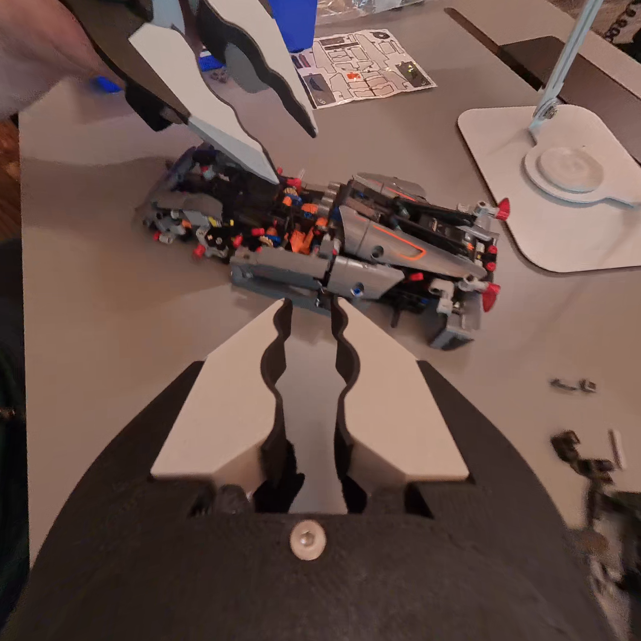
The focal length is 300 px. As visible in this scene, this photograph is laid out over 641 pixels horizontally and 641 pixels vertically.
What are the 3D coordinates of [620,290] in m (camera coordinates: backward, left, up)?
(-0.265, -0.252, 0.025)

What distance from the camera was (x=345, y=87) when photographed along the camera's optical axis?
374 mm

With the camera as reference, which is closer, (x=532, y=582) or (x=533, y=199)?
(x=532, y=582)

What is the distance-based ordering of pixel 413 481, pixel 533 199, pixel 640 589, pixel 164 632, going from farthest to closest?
pixel 533 199, pixel 640 589, pixel 413 481, pixel 164 632

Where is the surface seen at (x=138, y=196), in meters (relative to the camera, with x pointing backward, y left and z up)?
(-0.283, 0.172, 0.116)

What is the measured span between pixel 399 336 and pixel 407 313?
0.022 meters

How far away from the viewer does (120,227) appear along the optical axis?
0.874 feet

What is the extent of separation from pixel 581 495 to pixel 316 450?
0.168 meters

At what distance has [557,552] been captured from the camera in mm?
52

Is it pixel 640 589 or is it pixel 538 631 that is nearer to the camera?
pixel 538 631

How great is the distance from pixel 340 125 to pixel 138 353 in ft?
1.030

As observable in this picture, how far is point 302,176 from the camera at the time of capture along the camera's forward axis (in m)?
0.303

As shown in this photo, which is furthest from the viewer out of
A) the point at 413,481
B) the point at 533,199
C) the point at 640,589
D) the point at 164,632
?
the point at 533,199

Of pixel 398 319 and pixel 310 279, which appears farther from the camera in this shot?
pixel 398 319

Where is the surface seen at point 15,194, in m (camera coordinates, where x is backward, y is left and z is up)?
(-0.511, 0.525, 0.216)

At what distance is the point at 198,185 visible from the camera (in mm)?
240

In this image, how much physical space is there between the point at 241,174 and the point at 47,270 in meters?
0.177

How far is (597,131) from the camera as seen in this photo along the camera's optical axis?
13.91 inches

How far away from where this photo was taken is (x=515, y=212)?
0.968ft

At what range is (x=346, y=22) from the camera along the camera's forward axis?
0.446m

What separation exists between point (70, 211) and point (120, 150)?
86mm

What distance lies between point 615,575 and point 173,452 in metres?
0.247

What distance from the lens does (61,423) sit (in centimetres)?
19.2
